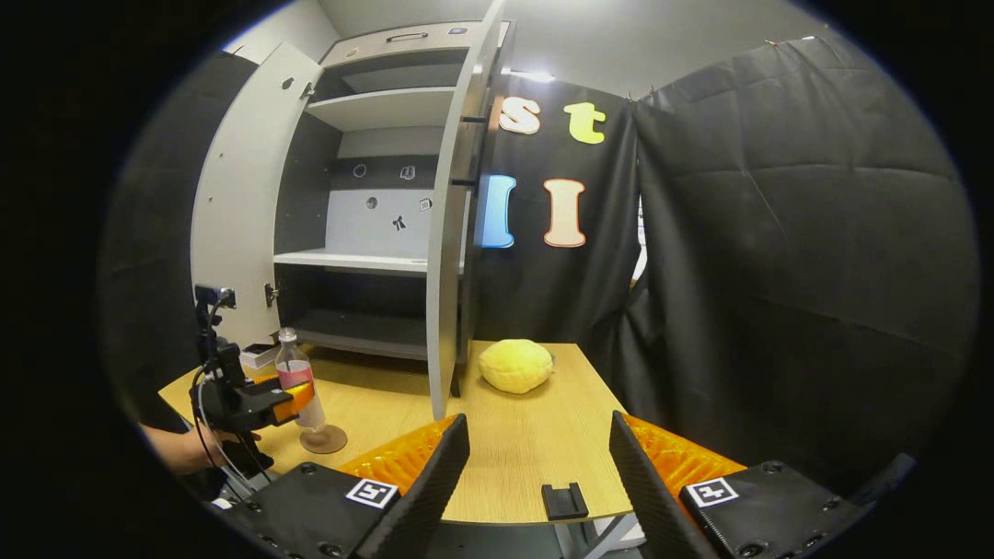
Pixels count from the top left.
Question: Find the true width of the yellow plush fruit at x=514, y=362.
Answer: Approximately 17.9 cm.

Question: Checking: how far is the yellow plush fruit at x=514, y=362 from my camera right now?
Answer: It's roughly 67.4 cm from the lens.

